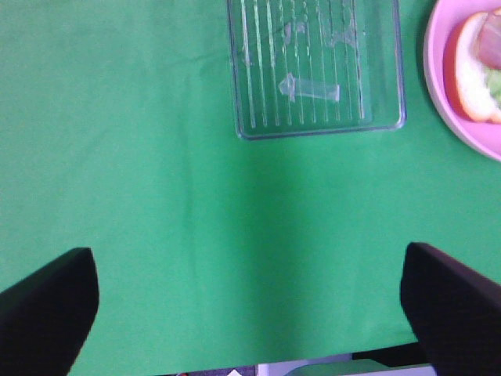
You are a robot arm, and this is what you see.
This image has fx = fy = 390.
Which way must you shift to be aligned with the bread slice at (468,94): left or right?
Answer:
Right.
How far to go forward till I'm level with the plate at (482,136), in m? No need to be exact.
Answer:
0.23 metres.
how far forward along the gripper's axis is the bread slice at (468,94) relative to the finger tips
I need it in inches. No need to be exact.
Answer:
9 inches.
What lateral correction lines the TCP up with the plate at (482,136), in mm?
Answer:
209 millimetres right.
